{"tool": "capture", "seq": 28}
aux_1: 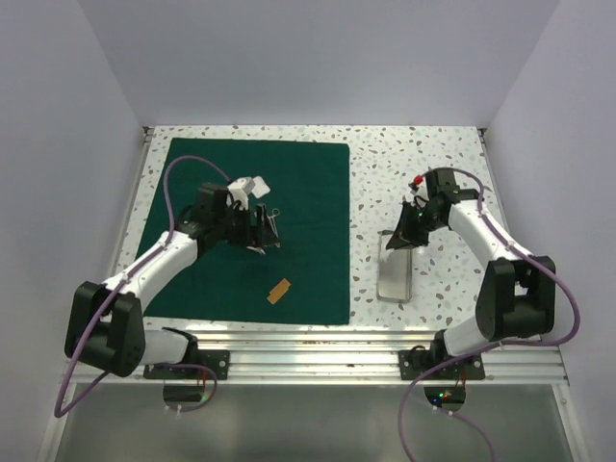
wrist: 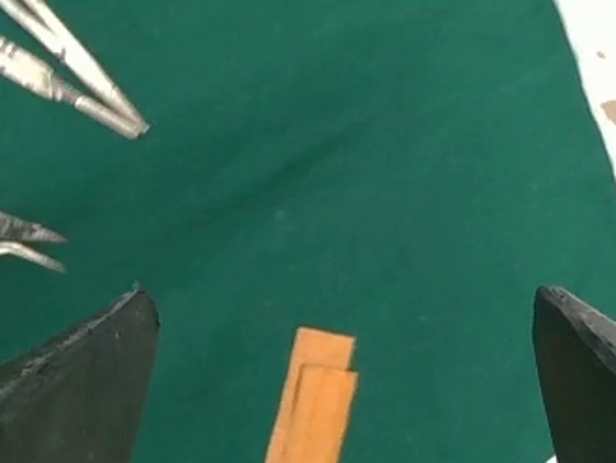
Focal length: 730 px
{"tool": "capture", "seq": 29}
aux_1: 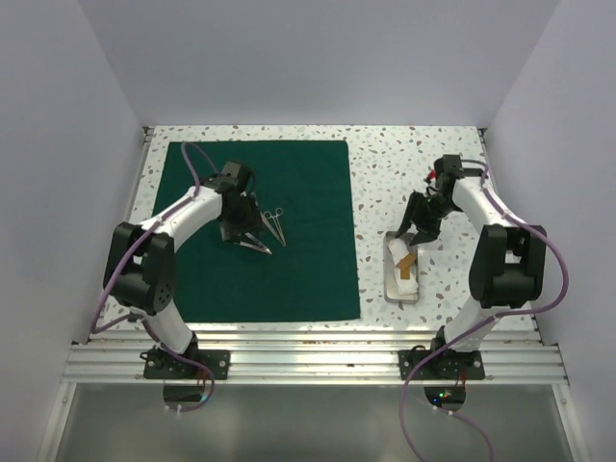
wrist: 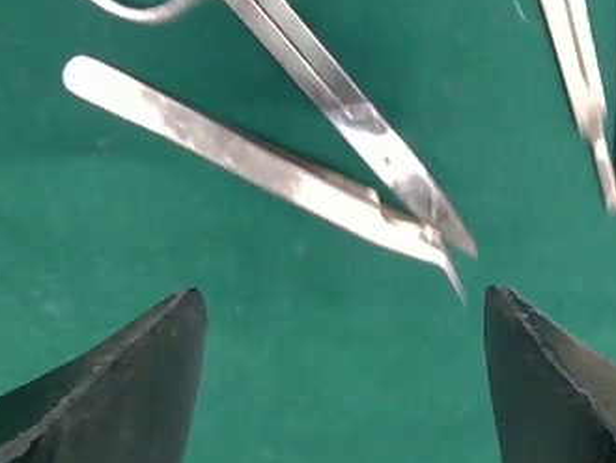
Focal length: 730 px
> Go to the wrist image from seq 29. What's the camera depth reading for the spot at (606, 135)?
19.0 cm
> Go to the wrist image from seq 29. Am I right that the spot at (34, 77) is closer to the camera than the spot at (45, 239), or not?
Yes
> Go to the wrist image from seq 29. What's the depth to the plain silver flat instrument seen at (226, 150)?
18.3 cm
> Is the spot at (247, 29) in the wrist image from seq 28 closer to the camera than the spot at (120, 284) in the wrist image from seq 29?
No
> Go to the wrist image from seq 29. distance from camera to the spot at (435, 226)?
20.3 cm
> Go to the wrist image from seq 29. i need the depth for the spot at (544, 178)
19.7 cm
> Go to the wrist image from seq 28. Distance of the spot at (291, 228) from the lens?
28.2 cm
